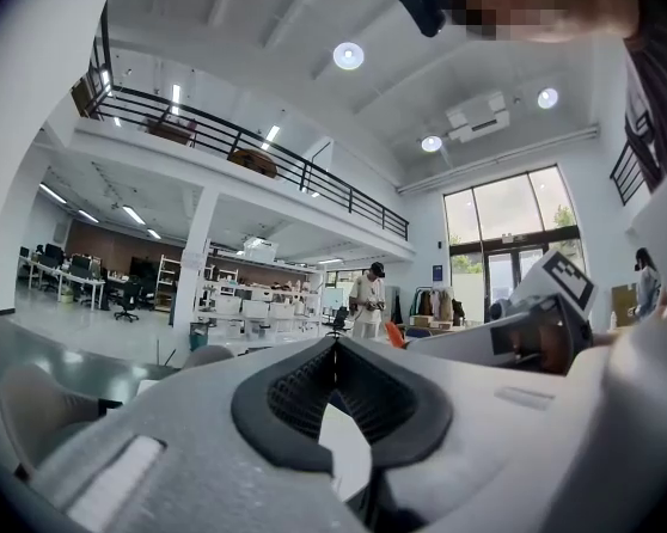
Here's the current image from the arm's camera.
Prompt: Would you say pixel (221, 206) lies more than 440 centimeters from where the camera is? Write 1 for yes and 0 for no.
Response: 0

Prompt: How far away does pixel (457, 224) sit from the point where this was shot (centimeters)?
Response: 459.9 centimeters

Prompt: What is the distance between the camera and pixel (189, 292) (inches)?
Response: 73.8 inches

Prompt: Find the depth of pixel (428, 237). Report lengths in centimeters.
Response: 506.2 centimeters

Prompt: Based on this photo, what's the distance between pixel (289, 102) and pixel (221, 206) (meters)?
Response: 2.724 meters

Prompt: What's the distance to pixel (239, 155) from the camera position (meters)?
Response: 2.606 meters

